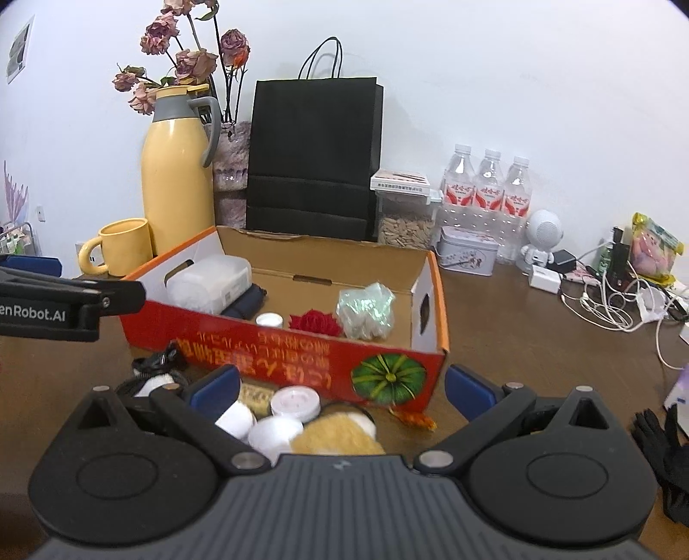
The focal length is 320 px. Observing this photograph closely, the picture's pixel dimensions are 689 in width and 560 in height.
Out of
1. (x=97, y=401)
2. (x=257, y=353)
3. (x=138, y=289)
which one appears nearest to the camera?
(x=97, y=401)

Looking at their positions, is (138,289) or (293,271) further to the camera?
(293,271)

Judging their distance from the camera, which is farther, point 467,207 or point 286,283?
point 467,207

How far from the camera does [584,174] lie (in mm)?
527

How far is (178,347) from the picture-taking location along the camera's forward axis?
0.275 m

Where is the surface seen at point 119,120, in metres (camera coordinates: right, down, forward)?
(-0.725, -0.543, 0.746)

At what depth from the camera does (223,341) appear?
265 millimetres

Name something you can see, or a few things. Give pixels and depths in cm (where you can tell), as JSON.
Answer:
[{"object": "frosted plastic container", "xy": [210, 282], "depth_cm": 31.2}, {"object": "black strap", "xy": [155, 362], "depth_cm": 26.7}, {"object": "crumpled iridescent wrapper", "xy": [366, 312], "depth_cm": 32.3}, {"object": "white cap", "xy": [269, 320]}, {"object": "open cardboard box", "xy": [309, 362], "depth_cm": 25.4}]

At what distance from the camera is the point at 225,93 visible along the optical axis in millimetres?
607

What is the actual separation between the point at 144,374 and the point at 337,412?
0.599ft

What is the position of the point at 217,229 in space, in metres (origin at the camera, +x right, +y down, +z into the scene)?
(-0.197, -0.092, 0.473)

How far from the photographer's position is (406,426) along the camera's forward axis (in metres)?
0.250

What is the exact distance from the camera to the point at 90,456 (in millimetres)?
44

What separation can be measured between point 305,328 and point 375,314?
72 millimetres

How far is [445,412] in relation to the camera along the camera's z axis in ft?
0.875

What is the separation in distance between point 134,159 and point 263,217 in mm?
574

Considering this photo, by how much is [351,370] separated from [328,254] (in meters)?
0.237

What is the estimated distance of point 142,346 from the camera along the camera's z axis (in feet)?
0.988
